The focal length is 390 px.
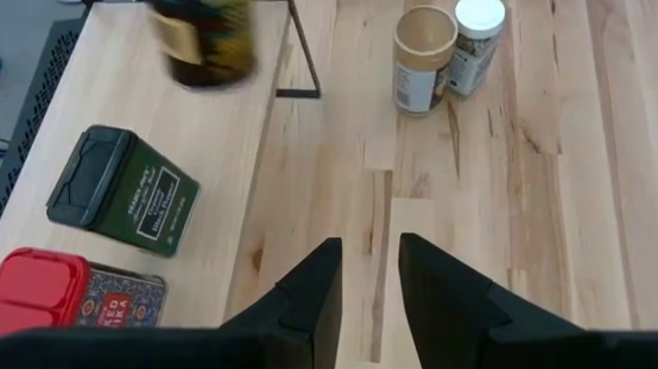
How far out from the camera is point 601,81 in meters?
0.428

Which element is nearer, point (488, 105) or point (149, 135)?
point (149, 135)

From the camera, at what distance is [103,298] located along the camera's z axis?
0.664ft

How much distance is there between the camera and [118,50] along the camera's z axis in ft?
1.133

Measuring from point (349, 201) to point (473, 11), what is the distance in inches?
8.71

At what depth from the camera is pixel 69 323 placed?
0.182 metres

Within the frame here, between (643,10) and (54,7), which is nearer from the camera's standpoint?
(643,10)

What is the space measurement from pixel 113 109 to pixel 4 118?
5.141ft

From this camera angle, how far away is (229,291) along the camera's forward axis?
0.838 ft

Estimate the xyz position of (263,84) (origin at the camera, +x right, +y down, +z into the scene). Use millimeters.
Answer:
(-53, -80, 310)

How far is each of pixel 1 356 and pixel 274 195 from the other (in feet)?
1.310

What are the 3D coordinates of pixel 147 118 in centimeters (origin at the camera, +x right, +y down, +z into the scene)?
(-14.6, -5.4, 31.4)

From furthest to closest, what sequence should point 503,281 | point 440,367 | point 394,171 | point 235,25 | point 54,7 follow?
point 54,7, point 394,171, point 503,281, point 235,25, point 440,367

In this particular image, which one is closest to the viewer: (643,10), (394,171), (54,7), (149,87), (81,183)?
(81,183)

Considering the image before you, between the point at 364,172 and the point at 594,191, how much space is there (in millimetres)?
238

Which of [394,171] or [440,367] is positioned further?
[394,171]

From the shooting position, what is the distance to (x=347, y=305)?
0.380 meters

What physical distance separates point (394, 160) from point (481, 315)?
1.220ft

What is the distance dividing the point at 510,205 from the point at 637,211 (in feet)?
0.398

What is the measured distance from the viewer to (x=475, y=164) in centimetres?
41.4

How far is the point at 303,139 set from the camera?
455 mm

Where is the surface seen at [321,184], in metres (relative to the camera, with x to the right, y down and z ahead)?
(-0.008, 0.000, 0.431)

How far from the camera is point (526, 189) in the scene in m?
0.396
